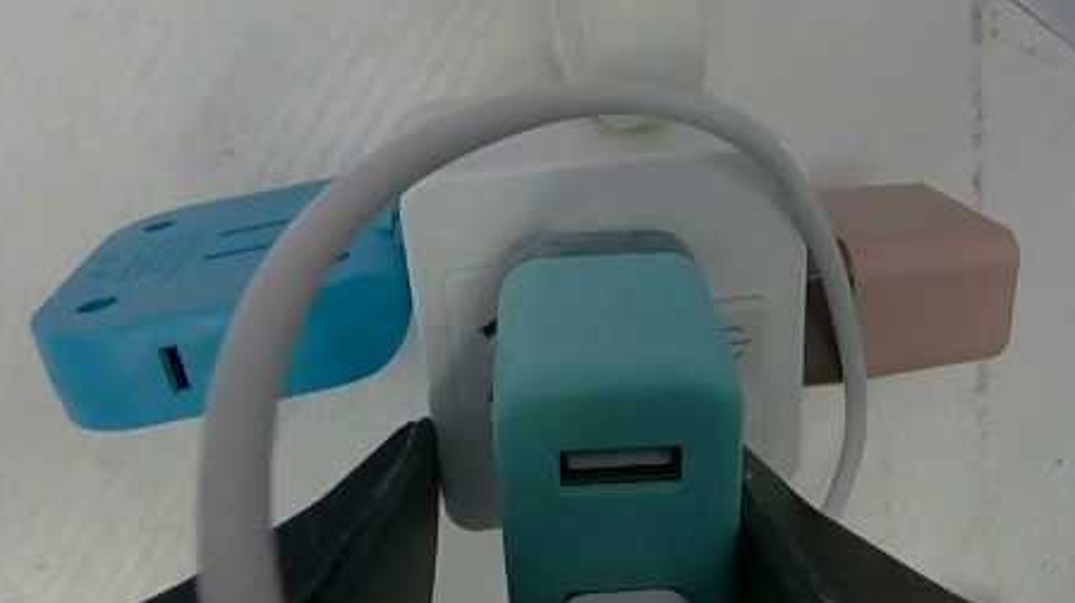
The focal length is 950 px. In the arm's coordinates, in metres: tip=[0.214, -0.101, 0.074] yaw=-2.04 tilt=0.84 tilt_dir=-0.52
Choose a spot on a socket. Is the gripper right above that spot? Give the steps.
Socket: pixel (561, 206)
Spot straight below the gripper: (570, 453)
Offset right in the picture ~ -0.002 m
Offset up in the picture ~ 0.037 m
Picture right, in the arm's axes = (cos(yaw), sin(yaw)) = (cos(-2.04), sin(-2.04)) = (-0.452, -0.892)
Picture up, in the arm's axes = (-sin(yaw), cos(yaw)) = (0.892, -0.452)
Move = offset right * picture right + offset up * picture up = -0.002 * (-0.452, -0.892) + 0.037 * (0.892, -0.452) = (0.034, -0.015) m
Target = tip + move = (0.214, -0.101) + (0.034, -0.015) = (0.248, -0.116) m
Length of the move = sqrt(0.034**2 + (-0.015)**2) = 0.037 m
Lined up (within 0.02 m)? 0.037 >= 0.02, so no
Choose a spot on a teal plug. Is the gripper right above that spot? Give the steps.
Teal plug: pixel (609, 374)
Spot straight below the gripper: (570, 453)
Offset right in the picture ~ 0.002 m
Offset up in the picture ~ 0.016 m
Picture right, in the arm's axes = (cos(yaw), sin(yaw)) = (cos(-2.04), sin(-2.04)) = (-0.452, -0.892)
Picture up, in the arm's axes = (-sin(yaw), cos(yaw)) = (0.892, -0.452)
Move = offset right * picture right + offset up * picture up = 0.002 * (-0.452, -0.892) + 0.016 * (0.892, -0.452) = (0.013, -0.009) m
Target = tip + move = (0.214, -0.101) + (0.013, -0.009) = (0.227, -0.110) m
Length of the move = sqrt(0.013**2 + (-0.009)**2) = 0.016 m
Lined up (within 0.02 m)? 0.016 < 0.02, so yes
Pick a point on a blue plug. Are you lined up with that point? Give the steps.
Blue plug: pixel (154, 312)
Spot straight below the gripper: (570, 453)
Offset right in the picture ~ -0.061 m
Offset up in the picture ~ 0.023 m
Picture right, in the arm's axes = (cos(yaw), sin(yaw)) = (cos(-2.04), sin(-2.04)) = (-0.452, -0.892)
Picture up, in the arm's axes = (-sin(yaw), cos(yaw)) = (0.892, -0.452)
Move = offset right * picture right + offset up * picture up = -0.061 * (-0.452, -0.892) + 0.023 * (0.892, -0.452) = (0.048, 0.044) m
Target = tip + move = (0.214, -0.101) + (0.048, 0.044) = (0.262, -0.057) m
Length of the move = sqrt(0.048**2 + 0.044**2) = 0.065 m
Lined up (within 0.02 m)? 0.065 >= 0.02, so no
